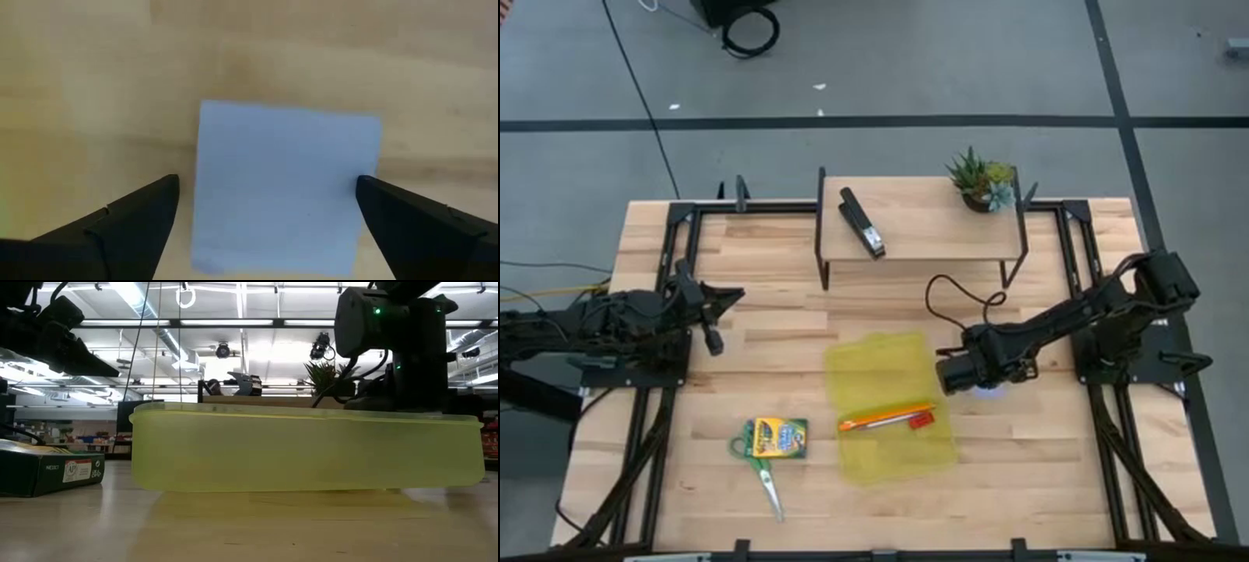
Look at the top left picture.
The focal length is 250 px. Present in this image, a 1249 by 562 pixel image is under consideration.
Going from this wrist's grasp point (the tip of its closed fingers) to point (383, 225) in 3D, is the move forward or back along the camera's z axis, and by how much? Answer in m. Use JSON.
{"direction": "back", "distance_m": 0.020}

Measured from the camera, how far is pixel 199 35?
10.6 centimetres

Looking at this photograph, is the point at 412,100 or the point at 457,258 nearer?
the point at 457,258

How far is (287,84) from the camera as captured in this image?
0.11 meters

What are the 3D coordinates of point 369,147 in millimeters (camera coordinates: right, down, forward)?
(54, 3, 112)

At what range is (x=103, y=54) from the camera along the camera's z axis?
0.10m

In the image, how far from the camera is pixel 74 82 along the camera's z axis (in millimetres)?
103

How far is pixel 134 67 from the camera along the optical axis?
0.347ft

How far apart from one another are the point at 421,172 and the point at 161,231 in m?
0.12

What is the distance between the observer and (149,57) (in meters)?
0.11

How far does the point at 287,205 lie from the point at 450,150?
0.09 meters

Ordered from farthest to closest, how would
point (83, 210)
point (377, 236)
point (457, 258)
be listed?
point (83, 210) → point (377, 236) → point (457, 258)

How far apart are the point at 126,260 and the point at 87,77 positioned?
76 mm

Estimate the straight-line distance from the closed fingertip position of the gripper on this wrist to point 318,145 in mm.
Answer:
26

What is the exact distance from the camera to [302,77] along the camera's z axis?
0.365ft

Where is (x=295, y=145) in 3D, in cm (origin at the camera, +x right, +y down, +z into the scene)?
(2.0, 0.2, 10.9)

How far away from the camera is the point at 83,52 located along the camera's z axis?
101 millimetres

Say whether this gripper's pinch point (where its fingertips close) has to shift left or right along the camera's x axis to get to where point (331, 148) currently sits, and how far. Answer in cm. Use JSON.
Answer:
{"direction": "right", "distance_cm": 2.6}

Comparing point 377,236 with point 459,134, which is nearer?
point 377,236

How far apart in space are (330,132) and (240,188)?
4.6 centimetres

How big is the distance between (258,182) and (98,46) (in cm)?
8.7

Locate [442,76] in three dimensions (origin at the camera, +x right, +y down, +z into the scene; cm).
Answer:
(9.0, -3.0, 11.5)

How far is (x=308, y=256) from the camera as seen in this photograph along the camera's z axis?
0.397ft

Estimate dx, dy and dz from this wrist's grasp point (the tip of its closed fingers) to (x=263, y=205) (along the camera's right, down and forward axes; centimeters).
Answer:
(-0.3, 1.0, 0.4)

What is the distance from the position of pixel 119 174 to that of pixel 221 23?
0.08m

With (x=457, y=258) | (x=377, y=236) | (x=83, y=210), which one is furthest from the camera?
(x=83, y=210)

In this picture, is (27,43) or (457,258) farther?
(27,43)
